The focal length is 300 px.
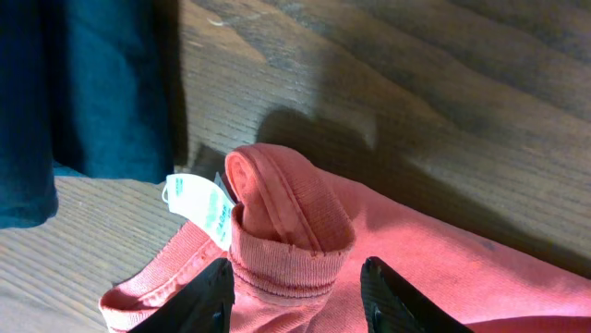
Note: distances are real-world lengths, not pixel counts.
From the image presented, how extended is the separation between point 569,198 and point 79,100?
0.594ft

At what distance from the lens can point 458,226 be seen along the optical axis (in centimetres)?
12.3

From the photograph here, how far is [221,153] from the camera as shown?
136 mm

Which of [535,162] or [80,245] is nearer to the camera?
[535,162]

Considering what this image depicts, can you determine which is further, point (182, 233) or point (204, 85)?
point (182, 233)

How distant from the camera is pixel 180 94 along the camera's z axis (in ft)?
0.433

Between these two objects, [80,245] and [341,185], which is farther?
[80,245]

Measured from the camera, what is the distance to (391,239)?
4.81 inches

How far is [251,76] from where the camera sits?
12.4cm

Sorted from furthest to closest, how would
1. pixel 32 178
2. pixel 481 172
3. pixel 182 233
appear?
pixel 182 233, pixel 481 172, pixel 32 178

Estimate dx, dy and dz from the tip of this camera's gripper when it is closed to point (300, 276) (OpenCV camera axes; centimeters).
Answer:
(0.2, 0.2, 0.2)

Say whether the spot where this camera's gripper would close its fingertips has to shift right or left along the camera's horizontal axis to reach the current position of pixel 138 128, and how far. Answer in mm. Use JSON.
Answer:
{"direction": "left", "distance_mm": 59}

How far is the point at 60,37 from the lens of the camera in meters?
0.096

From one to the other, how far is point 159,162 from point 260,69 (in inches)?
2.23

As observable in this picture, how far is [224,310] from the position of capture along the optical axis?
0.087 meters

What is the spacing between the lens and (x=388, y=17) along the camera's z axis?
0.355ft

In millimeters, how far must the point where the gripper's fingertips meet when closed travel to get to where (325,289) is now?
14

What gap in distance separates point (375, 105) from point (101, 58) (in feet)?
0.325

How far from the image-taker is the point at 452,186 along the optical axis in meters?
0.119

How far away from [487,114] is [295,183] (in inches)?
2.96

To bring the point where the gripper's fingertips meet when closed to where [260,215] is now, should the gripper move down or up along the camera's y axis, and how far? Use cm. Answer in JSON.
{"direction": "up", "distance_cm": 1.7}

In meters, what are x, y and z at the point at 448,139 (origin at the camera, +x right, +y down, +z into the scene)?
(0.058, -0.011, 0.115)

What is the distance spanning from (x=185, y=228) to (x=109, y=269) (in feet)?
0.203

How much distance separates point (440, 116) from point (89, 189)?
0.173 meters

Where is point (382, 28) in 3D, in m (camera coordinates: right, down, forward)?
(0.031, -0.051, 0.109)

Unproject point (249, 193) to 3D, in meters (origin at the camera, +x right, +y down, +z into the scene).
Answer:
(-0.016, 0.009, 0.102)

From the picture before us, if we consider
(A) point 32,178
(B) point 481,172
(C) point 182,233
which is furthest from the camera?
(C) point 182,233
